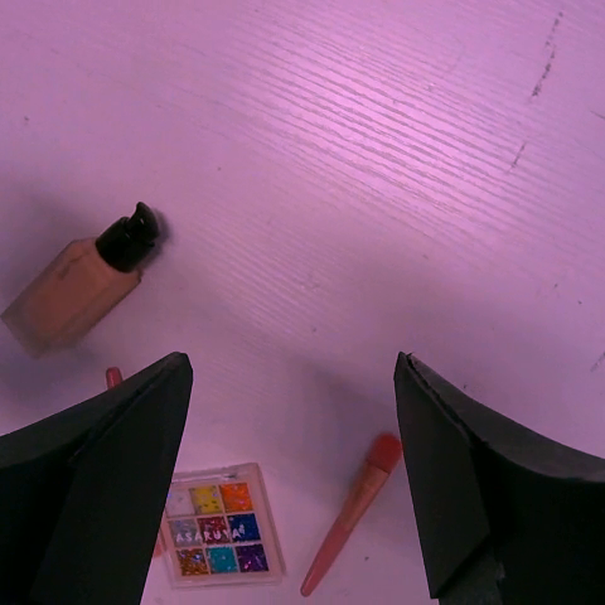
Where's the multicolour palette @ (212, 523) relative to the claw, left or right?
Left
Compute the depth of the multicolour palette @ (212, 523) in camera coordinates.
11.4 inches
